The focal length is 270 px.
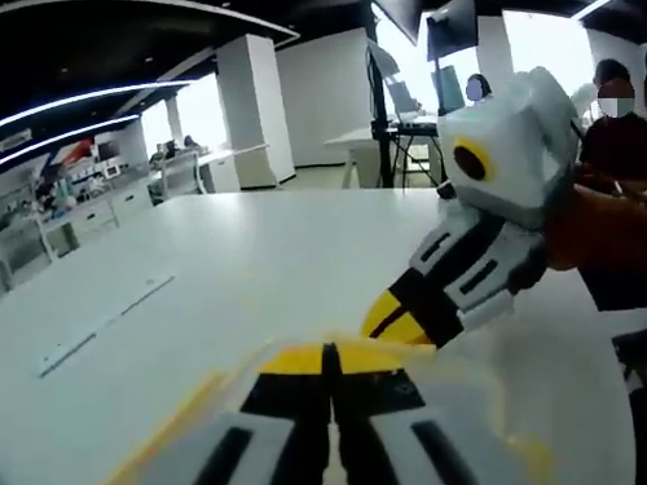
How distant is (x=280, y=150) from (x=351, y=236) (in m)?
4.65

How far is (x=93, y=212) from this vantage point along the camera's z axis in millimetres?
1630

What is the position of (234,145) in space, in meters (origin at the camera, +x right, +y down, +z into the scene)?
(-1.649, -1.766, 4.613)

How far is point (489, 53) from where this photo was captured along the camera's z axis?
10.230 feet

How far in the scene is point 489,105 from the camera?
0.11 m

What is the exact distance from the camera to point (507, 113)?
9.9cm

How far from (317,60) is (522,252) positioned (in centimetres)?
601.6

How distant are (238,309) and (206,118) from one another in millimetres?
6811

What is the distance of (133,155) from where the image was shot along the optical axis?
5.62 metres

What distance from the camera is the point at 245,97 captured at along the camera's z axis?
4053mm

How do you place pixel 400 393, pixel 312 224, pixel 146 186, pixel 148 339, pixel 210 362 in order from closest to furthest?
1. pixel 400 393
2. pixel 210 362
3. pixel 148 339
4. pixel 312 224
5. pixel 146 186

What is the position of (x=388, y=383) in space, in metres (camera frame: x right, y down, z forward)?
(0.020, 0.044, 0.074)

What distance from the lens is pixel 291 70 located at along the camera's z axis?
16.543ft

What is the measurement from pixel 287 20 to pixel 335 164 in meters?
3.19

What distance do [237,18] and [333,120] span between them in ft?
9.51

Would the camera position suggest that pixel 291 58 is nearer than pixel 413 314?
No

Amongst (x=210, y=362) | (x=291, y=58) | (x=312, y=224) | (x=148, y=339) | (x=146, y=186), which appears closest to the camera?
(x=210, y=362)

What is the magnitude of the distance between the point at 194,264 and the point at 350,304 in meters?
0.29

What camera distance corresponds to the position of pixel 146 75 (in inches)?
157.12

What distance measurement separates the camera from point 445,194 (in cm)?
53.2

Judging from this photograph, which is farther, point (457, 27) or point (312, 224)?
point (457, 27)

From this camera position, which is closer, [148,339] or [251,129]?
[148,339]

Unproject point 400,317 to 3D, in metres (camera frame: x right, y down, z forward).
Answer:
(0.045, 0.045, 0.153)
